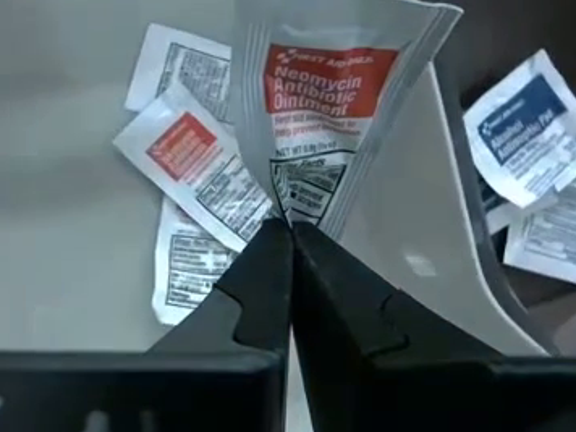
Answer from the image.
Q: How long is the orange label located at column 327, row 83 in actual size? In metres, please.
A: Roughly 0.023 metres
Q: How long is the dark-blue label located at column 536, row 107 in actual size? In metres, please.
A: Roughly 0.036 metres
Q: width of the dark-blue label located at column 536, row 107? In metres, please.
A: Roughly 0.018 metres
Q: What's the minimum gripper opening that fits around the orange label located at column 327, row 83? In metres, please.
A: Roughly 0.013 metres
Q: Find the distance between the orange label located at column 327, row 83 and the camera. In metres, please.
A: Roughly 0.103 metres
